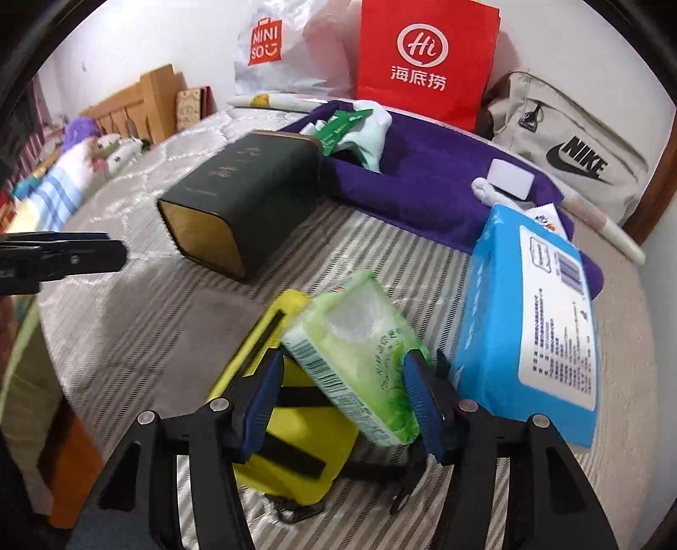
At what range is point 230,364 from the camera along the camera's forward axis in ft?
0.37

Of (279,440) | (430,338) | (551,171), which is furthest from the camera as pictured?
(551,171)

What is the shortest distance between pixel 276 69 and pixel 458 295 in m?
0.48

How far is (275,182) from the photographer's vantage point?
0.16 m

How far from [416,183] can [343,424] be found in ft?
0.79

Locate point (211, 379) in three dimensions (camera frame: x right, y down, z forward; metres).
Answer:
(-0.081, 0.056, 0.138)

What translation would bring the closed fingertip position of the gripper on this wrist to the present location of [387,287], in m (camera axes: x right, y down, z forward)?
(0.030, -0.037, 0.056)

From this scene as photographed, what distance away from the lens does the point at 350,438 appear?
4.55 inches

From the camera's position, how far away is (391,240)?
213 millimetres

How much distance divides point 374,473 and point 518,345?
9.9 centimetres

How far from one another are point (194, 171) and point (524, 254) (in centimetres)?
23.3

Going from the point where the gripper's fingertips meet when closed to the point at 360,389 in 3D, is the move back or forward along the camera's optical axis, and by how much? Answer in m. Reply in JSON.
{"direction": "back", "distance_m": 0.037}

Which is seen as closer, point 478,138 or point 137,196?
point 137,196

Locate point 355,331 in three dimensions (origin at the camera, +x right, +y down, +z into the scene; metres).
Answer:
(0.005, 0.017, 0.100)

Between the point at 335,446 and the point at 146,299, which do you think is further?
the point at 146,299

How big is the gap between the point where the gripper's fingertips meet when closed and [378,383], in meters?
0.03

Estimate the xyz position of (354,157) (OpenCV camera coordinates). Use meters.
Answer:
(0.011, -0.134, 0.244)

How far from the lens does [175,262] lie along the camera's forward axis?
7.32 inches

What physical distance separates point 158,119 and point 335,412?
105.1 centimetres

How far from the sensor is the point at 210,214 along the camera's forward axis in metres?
0.13

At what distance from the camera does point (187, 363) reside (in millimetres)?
141

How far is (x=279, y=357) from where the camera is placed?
0.11 meters

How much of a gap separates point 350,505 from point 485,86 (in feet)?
1.75

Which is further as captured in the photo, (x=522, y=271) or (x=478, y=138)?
(x=478, y=138)

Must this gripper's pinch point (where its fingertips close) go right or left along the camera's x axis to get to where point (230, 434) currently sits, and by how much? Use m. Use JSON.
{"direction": "left", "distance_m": 0.036}

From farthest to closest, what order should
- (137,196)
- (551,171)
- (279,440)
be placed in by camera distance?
(551,171)
(137,196)
(279,440)

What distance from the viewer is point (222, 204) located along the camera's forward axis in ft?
0.43
